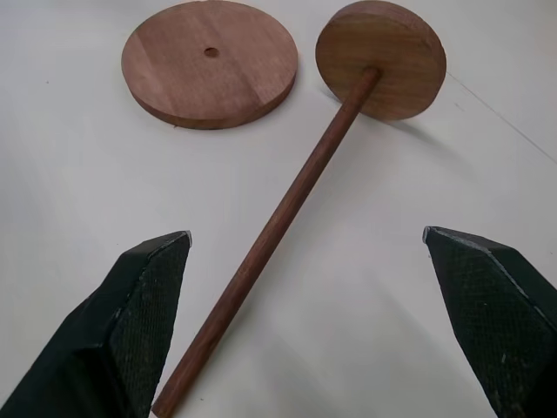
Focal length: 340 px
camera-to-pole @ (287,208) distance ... 17 cm
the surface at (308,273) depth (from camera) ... 19 cm
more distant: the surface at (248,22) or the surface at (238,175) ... the surface at (248,22)
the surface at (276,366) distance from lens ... 17 cm
